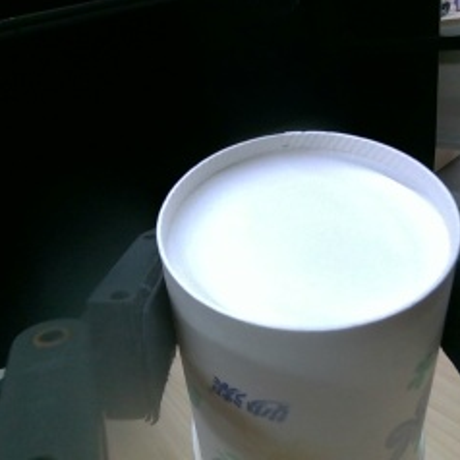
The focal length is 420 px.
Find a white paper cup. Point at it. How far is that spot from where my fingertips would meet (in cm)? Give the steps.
Where the fingertips would meet: pixel (299, 252), depth ≈ 11.2 cm
White paper cup: pixel (310, 232), depth ≈ 8.1 cm
Ahead = object depth - fingertip depth = 8.1 - 11.2 = -3.1 cm
Right of the fingertips ≈ 0.0 cm
Down from the fingertips ≈ -0.5 cm
Distance = sqrt(ahead^2 + right^2 + down^2) = sqrt((-3.1)^2 + 0.0^2 + (-0.5)^2) = 3.1 cm
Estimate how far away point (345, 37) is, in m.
1.15
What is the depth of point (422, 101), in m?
1.36
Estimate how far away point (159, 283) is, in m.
0.08
